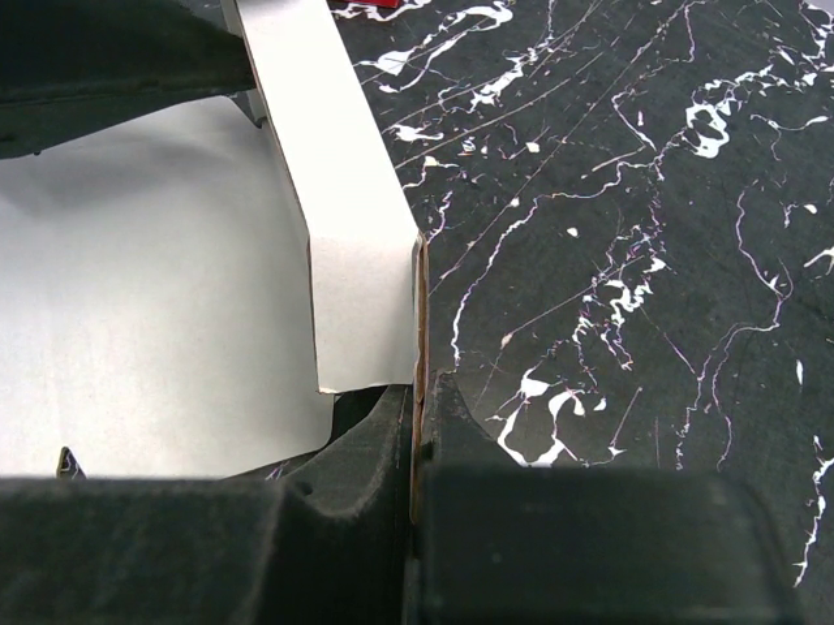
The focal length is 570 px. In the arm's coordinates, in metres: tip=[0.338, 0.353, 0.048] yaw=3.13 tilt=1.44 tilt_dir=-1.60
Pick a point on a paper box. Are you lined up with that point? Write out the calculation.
Paper box: at (188, 254)
Spot straight below the gripper: (422, 385)
Gap right in the image: about -0.080 m
Gap up in the image: about 0.060 m
Image right, in the arm's axes = (cos(yaw), sin(yaw)) = (cos(3.13), sin(3.13)) = (-1.000, 0.012)
Image up, in the arm's axes = (-sin(yaw), cos(yaw)) = (-0.012, -1.000)
Move = gap right * image right + gap up * image up = -0.080 * (-1.000, 0.012) + 0.060 * (-0.012, -1.000) = (0.079, -0.061) m
New position = tip + move = (0.338, 0.353) + (0.079, -0.061) = (0.417, 0.292) m
Distance to move = sqrt(0.079^2 + (-0.061)^2) = 0.100 m
Lined up (within 0.02 m)? 0.100 >= 0.02, so no
